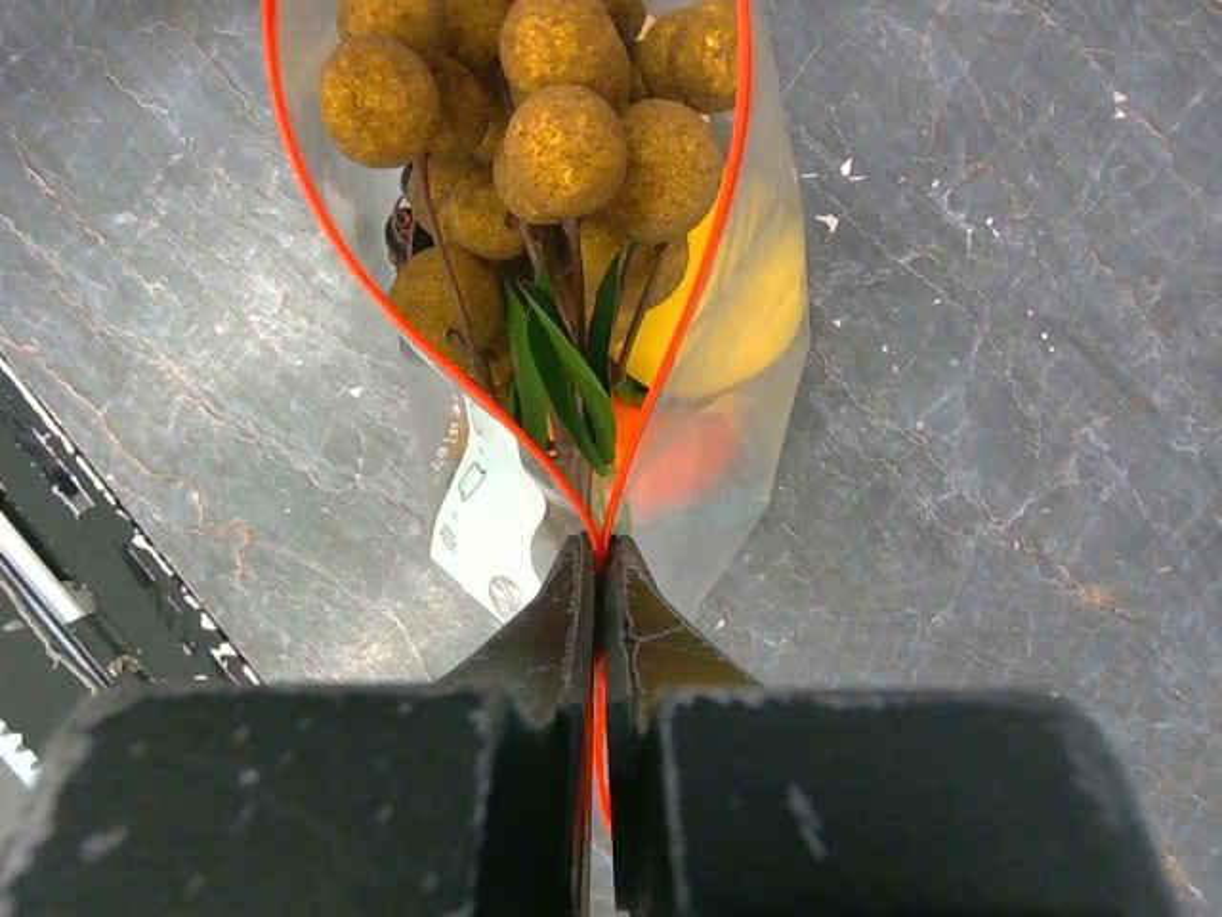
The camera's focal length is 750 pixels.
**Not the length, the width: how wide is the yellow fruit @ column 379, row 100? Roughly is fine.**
approximately 0.02 meters

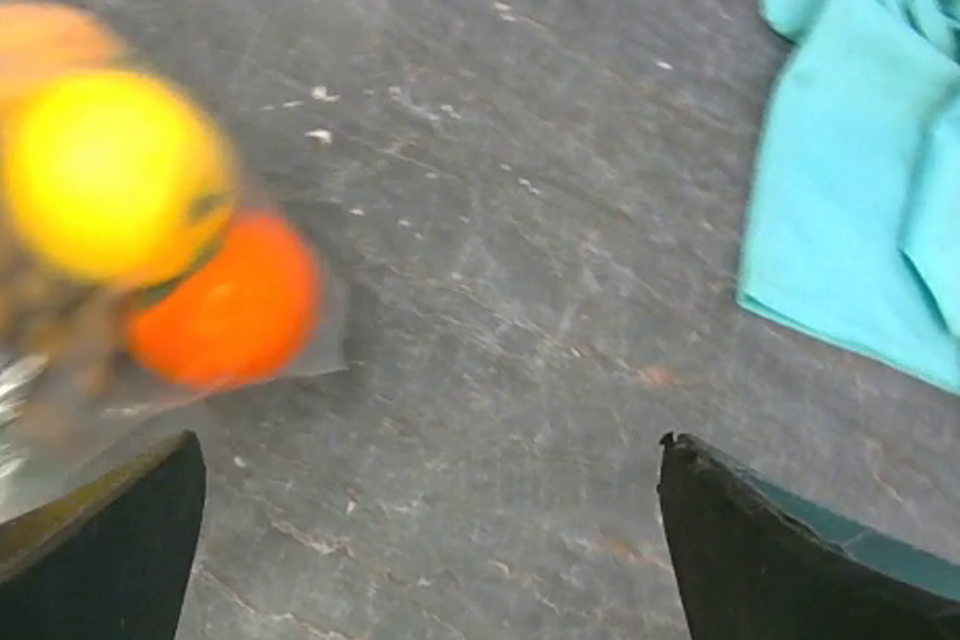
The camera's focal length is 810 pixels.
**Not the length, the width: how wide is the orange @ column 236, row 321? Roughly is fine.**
approximately 0.08 meters

